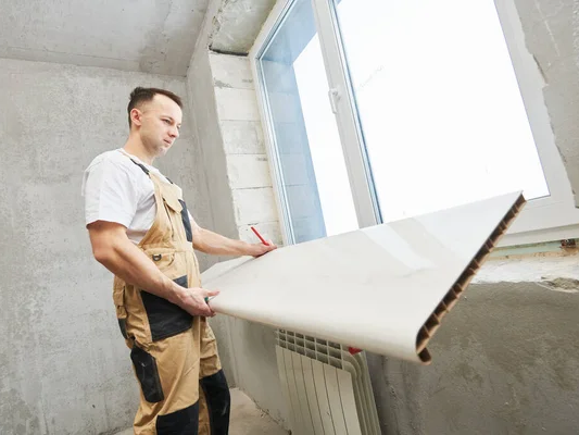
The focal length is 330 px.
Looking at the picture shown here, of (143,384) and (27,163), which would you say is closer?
(143,384)

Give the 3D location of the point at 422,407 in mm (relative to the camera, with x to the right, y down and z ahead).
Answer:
(410, 584, 1000)

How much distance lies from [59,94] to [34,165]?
1.86 feet

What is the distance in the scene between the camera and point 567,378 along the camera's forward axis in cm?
65

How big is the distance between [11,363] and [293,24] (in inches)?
106

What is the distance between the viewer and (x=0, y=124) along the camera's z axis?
229 centimetres

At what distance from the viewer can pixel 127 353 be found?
228 centimetres

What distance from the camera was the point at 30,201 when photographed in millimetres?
2265

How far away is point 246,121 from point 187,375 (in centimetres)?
166

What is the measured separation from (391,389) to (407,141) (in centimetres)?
89

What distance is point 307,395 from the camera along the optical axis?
1.27 meters

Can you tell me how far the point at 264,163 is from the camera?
2.29 metres

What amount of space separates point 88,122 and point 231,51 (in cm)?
118

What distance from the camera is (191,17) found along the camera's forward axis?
2280 mm

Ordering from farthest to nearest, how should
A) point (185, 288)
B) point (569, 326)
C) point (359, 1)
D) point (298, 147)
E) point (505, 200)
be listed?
1. point (298, 147)
2. point (359, 1)
3. point (185, 288)
4. point (569, 326)
5. point (505, 200)

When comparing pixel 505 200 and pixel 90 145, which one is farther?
pixel 90 145

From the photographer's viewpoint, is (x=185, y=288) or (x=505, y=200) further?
(x=185, y=288)

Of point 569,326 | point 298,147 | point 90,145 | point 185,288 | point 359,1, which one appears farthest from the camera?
point 90,145

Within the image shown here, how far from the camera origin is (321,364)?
46.3 inches

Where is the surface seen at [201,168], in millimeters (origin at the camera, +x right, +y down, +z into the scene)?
(-710, -401, 2712)

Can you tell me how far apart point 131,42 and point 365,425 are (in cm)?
272

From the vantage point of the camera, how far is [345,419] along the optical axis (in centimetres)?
108

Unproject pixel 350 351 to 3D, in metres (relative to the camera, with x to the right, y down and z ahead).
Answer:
(0.20, 0.44, 1.07)
